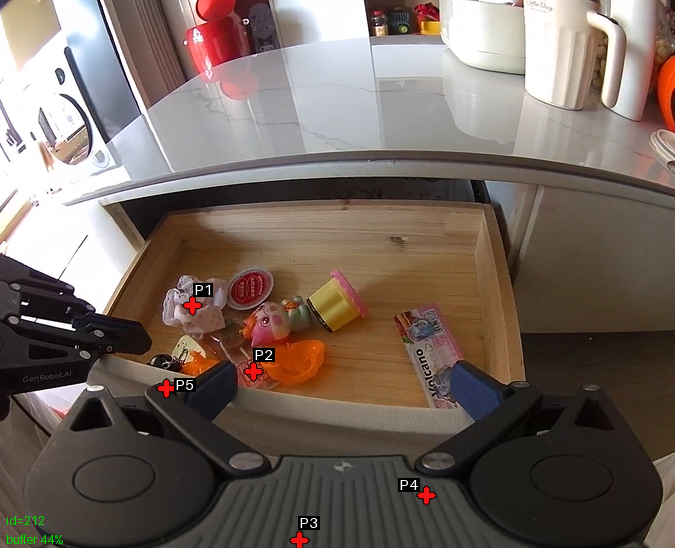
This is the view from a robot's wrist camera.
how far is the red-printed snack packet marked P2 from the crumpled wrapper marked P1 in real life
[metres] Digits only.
0.100

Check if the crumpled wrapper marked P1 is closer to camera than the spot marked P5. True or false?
false

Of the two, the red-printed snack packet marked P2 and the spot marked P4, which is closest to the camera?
spot marked P4

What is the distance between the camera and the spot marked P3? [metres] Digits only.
0.037

